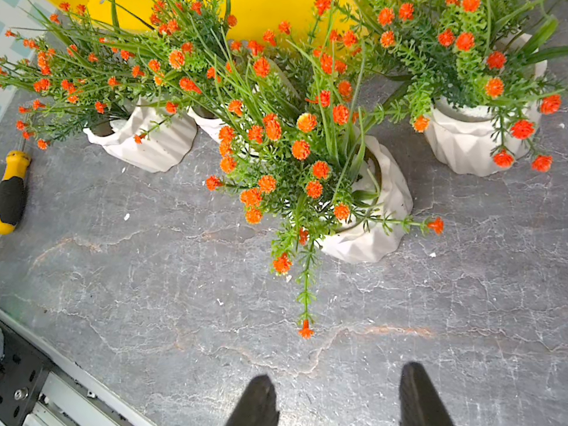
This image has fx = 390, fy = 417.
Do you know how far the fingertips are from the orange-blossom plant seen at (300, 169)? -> 5.4 inches
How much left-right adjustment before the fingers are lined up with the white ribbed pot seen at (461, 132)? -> 3.4 inches right
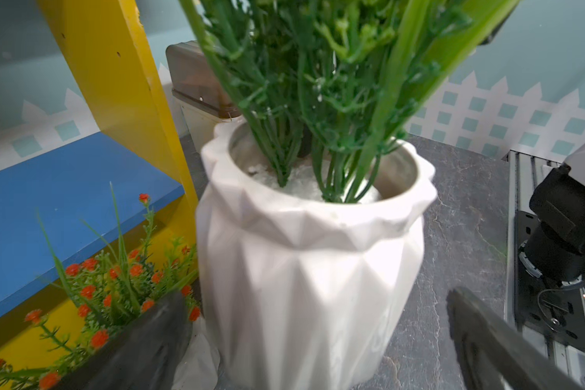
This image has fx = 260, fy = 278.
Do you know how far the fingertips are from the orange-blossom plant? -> 6.8 inches
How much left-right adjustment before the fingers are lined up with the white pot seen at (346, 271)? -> 0.3 inches right
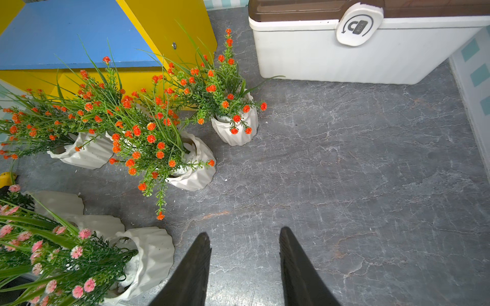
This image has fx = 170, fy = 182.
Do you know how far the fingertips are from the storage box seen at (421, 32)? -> 14.4 inches
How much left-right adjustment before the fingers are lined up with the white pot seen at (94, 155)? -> 12.7 inches left
